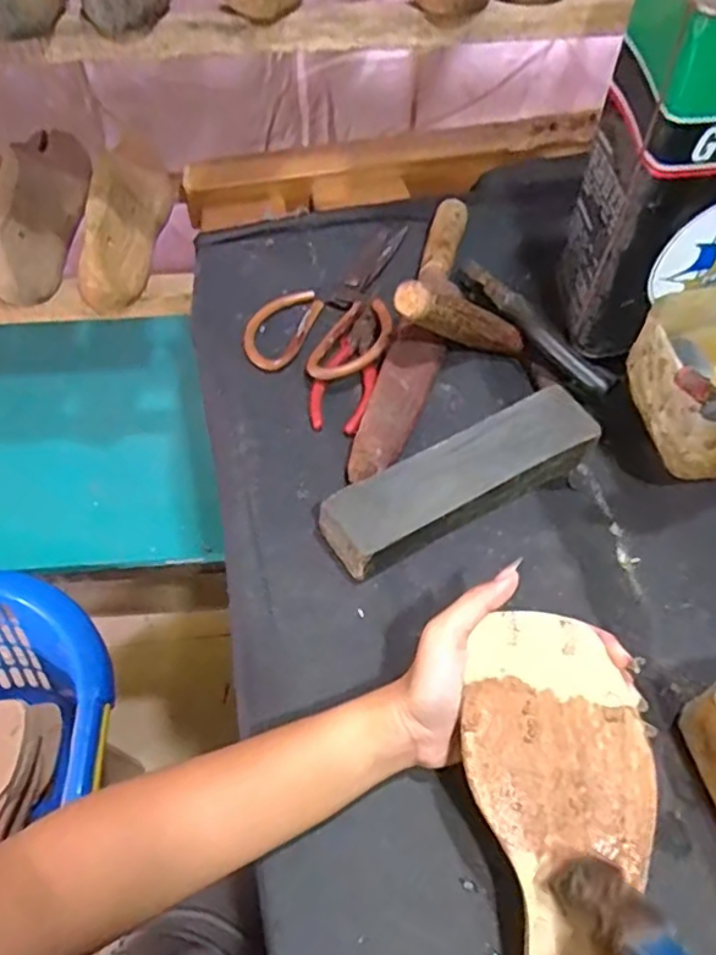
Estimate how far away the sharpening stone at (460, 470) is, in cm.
47.1
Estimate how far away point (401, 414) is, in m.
0.501
